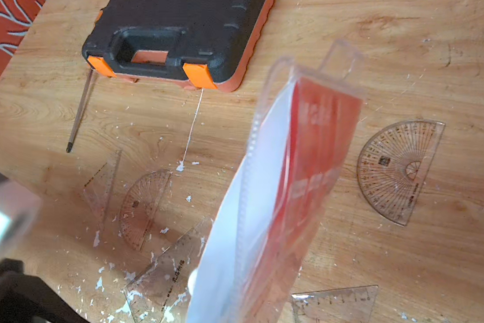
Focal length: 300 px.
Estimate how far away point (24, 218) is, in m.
0.169
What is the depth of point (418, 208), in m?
0.254
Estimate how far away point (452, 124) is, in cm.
26.7
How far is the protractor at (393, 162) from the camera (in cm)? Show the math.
Real size ≈ 8.9 cm
Opposite edges: (375, 209), (410, 120)
Size in the image = √((410 - 375)² + (209 - 120)²) = 96 px
Distance from the camera = focal length × real size / size in the image = 300 × 8.9 / 96 = 27.8 cm
